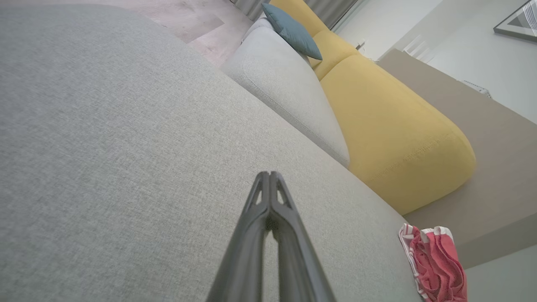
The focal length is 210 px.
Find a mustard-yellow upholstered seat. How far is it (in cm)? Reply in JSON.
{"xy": [390, 134], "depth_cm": 77.9}
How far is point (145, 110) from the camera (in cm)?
21.1
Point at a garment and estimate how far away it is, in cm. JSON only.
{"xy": [436, 264], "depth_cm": 38.0}
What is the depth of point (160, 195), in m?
0.170
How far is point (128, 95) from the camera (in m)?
0.209
